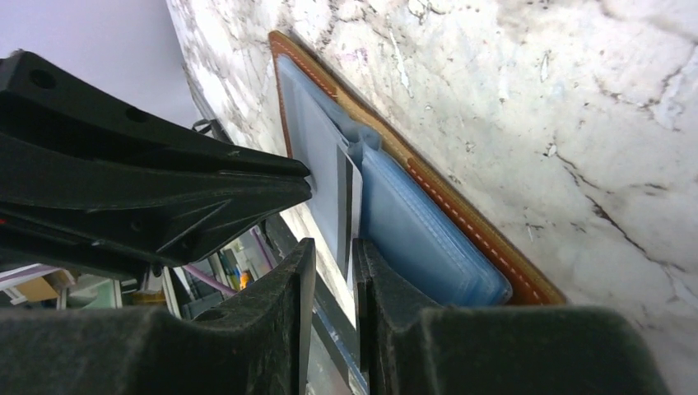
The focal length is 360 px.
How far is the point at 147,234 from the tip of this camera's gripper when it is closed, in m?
0.087

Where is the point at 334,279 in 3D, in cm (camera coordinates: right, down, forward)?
(-1.2, 5.6, 25.2)

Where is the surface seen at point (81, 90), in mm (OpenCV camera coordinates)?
(-110, -44, 143)

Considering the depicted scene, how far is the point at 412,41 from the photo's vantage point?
0.311 ft

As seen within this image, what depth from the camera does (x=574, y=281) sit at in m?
0.077

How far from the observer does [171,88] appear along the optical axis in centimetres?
64.2

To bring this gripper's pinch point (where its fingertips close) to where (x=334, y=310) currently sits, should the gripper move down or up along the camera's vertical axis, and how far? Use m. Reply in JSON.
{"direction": "down", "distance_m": 0.072}

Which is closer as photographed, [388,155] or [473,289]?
[473,289]

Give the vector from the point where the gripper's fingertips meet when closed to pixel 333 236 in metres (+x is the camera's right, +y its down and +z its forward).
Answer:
(-0.002, 0.000, 0.029)

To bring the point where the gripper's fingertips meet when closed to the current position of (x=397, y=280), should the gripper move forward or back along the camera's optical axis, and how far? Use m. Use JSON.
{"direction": "back", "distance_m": 0.052}

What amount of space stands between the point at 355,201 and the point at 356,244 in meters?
0.016

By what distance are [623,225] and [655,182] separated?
1.0 centimetres

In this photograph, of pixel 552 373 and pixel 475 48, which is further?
pixel 475 48

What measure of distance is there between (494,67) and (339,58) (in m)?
0.071

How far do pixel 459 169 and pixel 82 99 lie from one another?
0.148 m

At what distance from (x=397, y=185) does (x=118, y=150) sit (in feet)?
0.397

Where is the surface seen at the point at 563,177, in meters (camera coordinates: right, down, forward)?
(0.042, -0.005, 0.071)

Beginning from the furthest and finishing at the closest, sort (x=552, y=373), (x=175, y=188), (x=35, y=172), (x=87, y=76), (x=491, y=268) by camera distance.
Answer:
(x=87, y=76) > (x=175, y=188) > (x=35, y=172) > (x=491, y=268) > (x=552, y=373)

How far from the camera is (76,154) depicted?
0.148 meters

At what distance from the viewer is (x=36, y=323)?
33 millimetres

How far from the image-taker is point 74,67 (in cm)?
54.7

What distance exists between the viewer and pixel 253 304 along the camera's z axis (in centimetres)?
8.0

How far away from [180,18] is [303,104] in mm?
421

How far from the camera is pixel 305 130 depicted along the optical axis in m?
0.162

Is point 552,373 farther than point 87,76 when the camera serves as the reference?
No

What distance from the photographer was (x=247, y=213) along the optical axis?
18.0 centimetres

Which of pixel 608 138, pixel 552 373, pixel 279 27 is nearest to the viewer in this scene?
pixel 552 373
